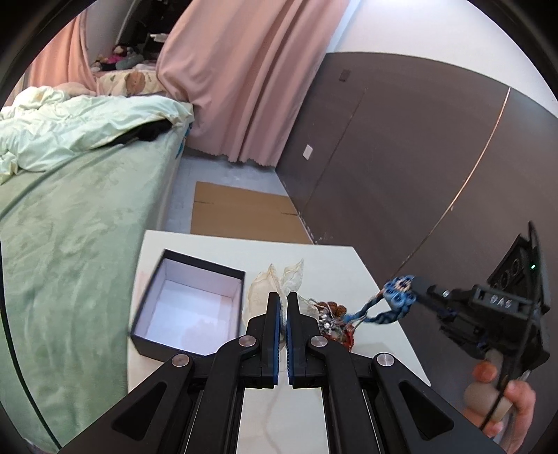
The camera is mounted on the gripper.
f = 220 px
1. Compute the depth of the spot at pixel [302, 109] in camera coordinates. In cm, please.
Around 147.8 centimetres.
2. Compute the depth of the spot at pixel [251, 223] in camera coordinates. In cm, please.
Around 117.7 centimetres.
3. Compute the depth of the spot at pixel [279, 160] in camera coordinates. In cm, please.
Around 177.8 centimetres.
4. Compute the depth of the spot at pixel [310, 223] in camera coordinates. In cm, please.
Around 128.9 centimetres.
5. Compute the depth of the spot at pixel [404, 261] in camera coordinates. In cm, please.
Around 70.6 centimetres.
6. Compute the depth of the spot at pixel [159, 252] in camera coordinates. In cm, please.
Around 28.8 centimetres.
